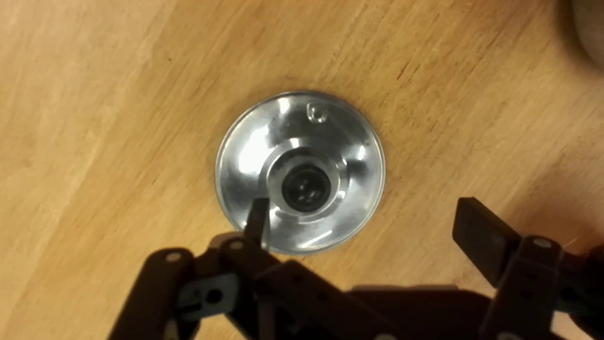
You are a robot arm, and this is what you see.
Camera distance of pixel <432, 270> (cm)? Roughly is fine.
23 cm
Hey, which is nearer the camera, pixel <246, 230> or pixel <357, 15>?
Pixel <246, 230>
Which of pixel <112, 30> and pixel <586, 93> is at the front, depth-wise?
Pixel <112, 30>
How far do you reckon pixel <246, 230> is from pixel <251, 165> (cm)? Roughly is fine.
6 cm
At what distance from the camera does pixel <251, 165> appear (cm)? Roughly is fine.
18 cm
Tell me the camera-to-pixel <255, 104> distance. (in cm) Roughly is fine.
18 cm
